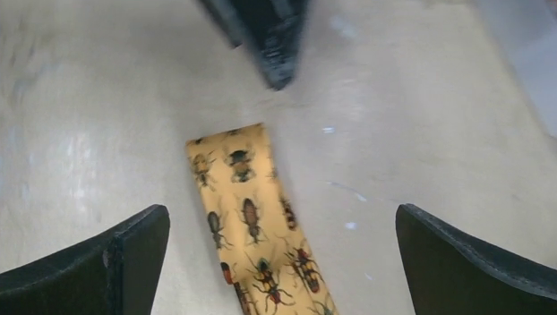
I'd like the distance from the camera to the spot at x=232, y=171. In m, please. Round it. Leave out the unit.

0.22

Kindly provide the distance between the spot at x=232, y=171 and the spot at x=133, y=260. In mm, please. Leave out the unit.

108

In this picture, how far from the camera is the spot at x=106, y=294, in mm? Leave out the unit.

97

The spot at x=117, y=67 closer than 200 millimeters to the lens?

No.

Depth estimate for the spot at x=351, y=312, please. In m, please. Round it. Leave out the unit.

0.26

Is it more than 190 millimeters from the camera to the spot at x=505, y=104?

Yes.

